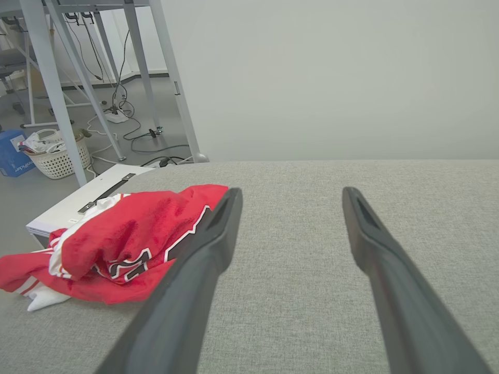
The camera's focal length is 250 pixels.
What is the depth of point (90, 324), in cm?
23.2
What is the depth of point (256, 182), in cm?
40.7
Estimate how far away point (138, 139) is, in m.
1.510
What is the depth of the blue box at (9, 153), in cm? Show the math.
Physical size: about 21.1 cm
Opposite edges: (0, 133), (20, 174)
Apparent size = sqrt((20 - 0)^2 + (174 - 133)^2) = 46 px
Depth = focal length * physical size / apparent size = 250 * 21.1 / 46 = 114.7 cm
